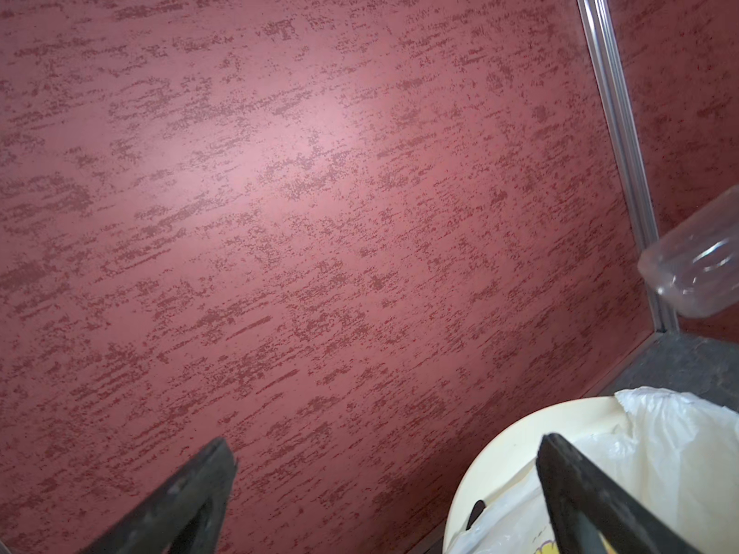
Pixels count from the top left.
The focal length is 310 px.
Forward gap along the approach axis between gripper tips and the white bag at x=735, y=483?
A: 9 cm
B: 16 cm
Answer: A
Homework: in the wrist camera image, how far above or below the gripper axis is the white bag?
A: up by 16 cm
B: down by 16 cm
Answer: B
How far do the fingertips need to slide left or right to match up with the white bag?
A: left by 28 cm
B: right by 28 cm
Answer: B
